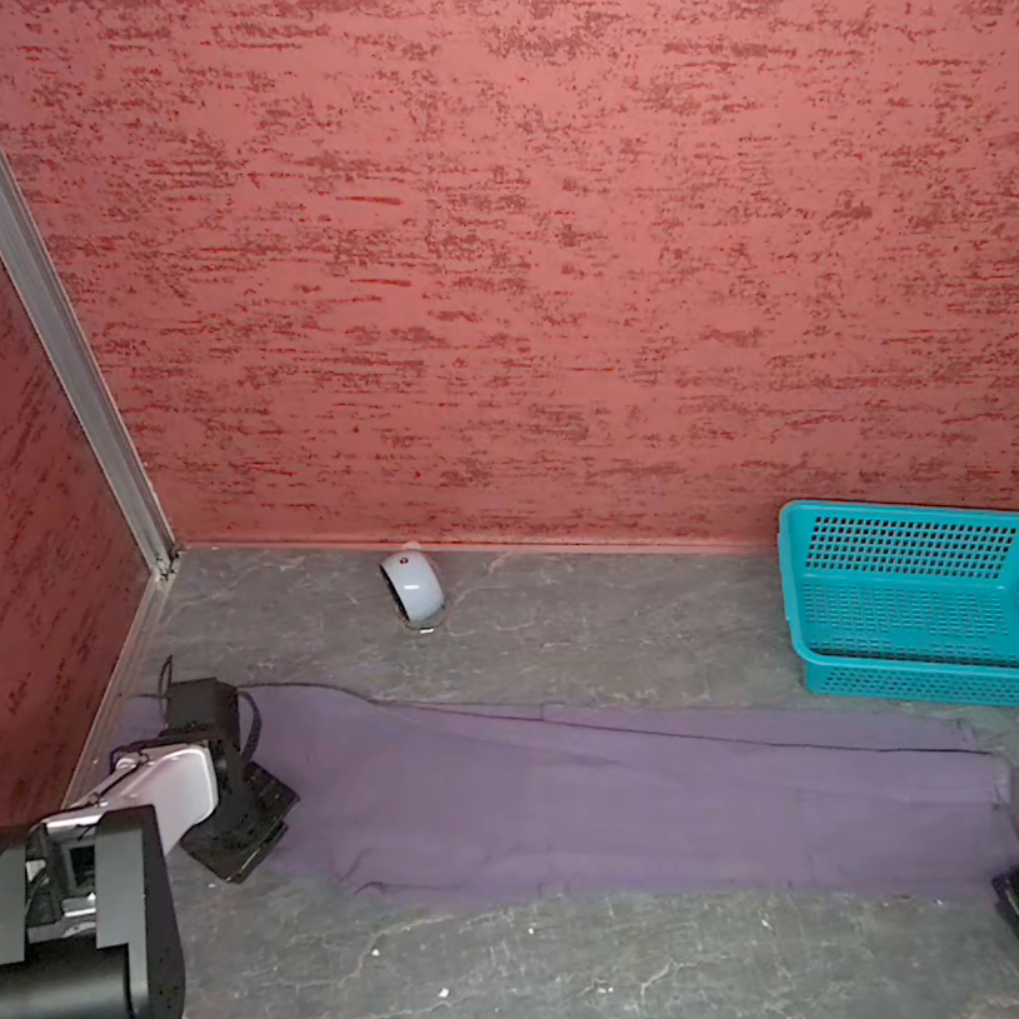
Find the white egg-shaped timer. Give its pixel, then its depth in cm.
(410, 577), 108.9 cm
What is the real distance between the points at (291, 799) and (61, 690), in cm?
36.2
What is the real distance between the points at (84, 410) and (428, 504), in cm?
42.2
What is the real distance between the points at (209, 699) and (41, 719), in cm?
35.1
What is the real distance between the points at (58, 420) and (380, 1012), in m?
0.75
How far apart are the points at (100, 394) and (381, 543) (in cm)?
38.8
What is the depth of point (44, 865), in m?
0.52
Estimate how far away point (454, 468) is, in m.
1.17
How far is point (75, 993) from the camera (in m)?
0.47
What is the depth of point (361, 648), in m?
1.13
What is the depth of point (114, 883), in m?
0.49
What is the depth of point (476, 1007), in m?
0.86
